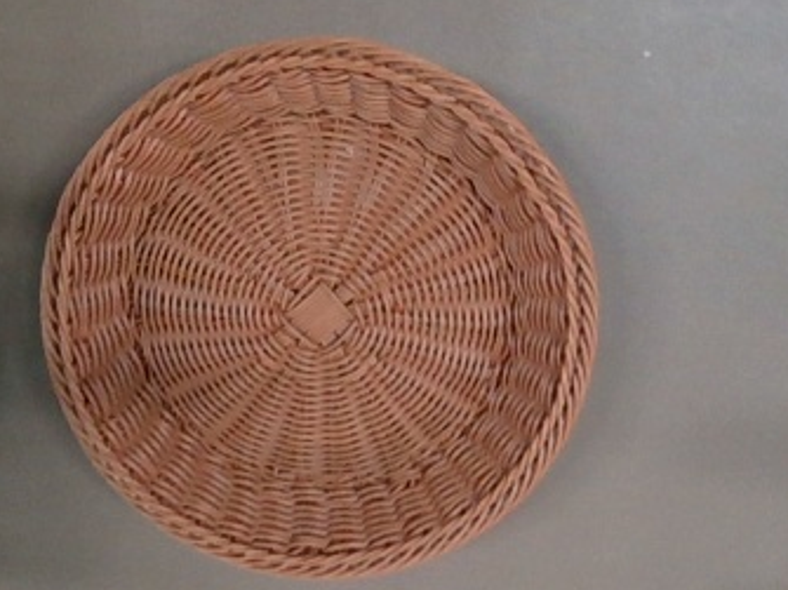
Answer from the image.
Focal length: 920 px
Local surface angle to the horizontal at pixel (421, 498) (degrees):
52
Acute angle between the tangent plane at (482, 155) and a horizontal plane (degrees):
61
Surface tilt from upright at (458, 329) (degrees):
90
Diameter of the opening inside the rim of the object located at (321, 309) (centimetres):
27
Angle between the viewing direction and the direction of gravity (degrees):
13
